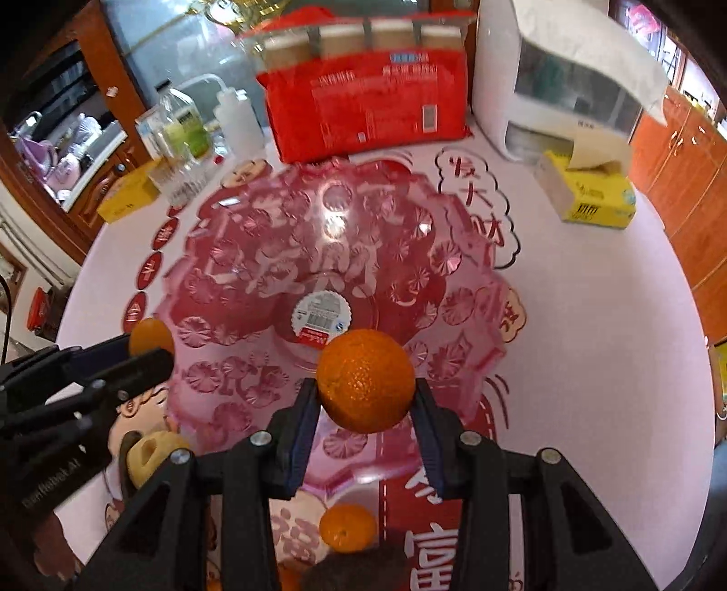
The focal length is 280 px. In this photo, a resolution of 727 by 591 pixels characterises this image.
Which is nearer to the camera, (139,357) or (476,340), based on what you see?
(139,357)

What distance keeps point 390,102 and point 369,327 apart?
0.956 feet

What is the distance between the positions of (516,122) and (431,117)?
4.71 inches

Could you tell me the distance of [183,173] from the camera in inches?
12.95

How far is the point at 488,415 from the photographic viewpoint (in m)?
0.198

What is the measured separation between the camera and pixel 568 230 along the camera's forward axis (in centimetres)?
26.8

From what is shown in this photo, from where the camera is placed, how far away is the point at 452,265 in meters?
0.206

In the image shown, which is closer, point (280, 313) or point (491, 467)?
point (491, 467)

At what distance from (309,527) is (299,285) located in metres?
0.221

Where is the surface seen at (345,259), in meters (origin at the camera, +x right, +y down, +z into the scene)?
(-0.019, -0.052, 0.271)

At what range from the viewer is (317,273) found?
269 mm

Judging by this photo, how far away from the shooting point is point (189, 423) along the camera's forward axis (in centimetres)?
14.9

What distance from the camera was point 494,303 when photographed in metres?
0.165

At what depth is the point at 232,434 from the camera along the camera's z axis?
0.154 m

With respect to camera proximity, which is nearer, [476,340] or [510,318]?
[476,340]

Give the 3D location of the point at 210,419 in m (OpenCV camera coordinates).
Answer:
(-0.105, 0.073, 0.158)

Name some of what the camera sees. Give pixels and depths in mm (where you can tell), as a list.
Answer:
- yellow tissue box (591, 196)
- tablecloth (591, 319): 219 mm

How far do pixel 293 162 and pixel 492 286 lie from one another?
327 mm
